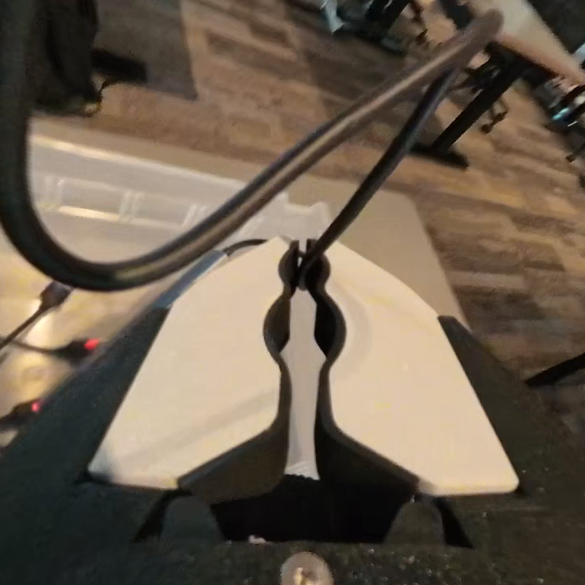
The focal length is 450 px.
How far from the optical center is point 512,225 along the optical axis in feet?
8.203

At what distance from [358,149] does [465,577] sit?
2.219 m

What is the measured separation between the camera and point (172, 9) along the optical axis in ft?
6.499

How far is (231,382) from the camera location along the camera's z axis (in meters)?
0.080

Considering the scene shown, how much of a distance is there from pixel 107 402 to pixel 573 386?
7.574 ft

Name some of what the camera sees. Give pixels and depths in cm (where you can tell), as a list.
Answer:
- thin black cable (381, 162)
- thicker black length (173, 254): 7.7 cm

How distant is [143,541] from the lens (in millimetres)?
60

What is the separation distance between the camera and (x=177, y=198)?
316 millimetres

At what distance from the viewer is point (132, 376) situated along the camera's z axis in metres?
0.081

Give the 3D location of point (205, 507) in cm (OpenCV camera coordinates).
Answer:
(-1.2, 2.9, 6.3)

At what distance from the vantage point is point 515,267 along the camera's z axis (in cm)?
227.7

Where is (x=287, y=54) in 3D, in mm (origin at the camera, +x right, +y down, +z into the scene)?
(-25, -1259, 2274)

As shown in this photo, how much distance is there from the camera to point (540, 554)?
5.8cm
